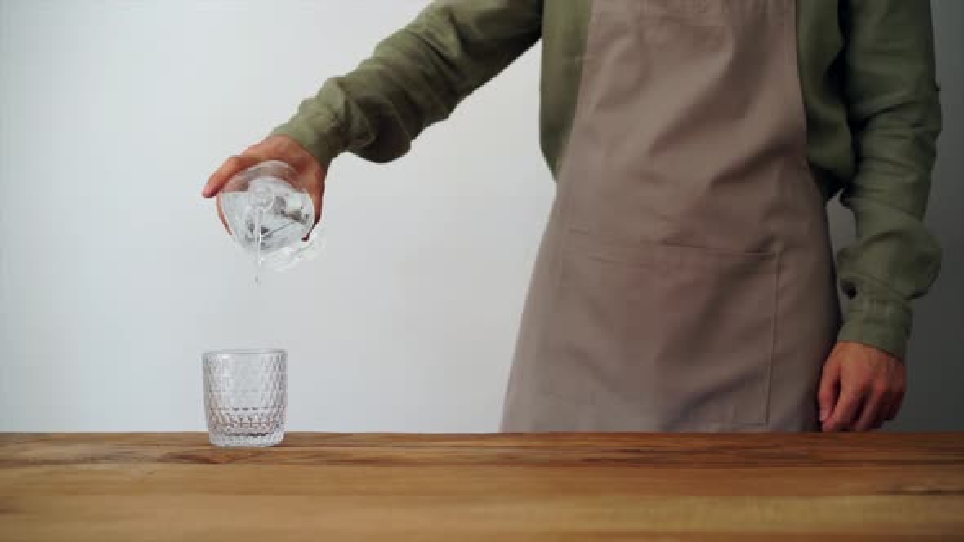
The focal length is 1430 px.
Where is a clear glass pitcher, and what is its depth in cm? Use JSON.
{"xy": [268, 213], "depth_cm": 147.7}
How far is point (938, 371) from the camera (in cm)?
232.2
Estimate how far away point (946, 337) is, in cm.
231.7
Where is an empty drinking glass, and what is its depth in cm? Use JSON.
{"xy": [245, 395], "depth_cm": 138.4}
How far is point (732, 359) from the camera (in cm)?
176.0
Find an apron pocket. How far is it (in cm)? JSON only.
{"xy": [662, 333], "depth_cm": 176.7}
